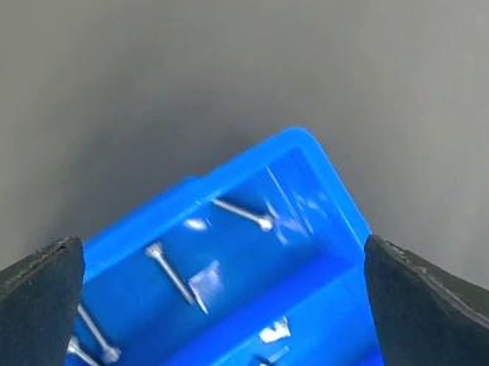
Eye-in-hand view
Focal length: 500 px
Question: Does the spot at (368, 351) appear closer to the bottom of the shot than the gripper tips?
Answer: Yes.

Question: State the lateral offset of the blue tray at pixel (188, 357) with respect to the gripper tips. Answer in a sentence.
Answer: To line the gripper up with the blue tray at pixel (188, 357), it needs to move 2.0 cm left.

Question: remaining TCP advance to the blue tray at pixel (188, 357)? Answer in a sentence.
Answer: In the gripper's forward direction, the gap from the tips to the blue tray at pixel (188, 357) measures 3.4 cm.

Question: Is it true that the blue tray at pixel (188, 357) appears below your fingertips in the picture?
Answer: Yes.

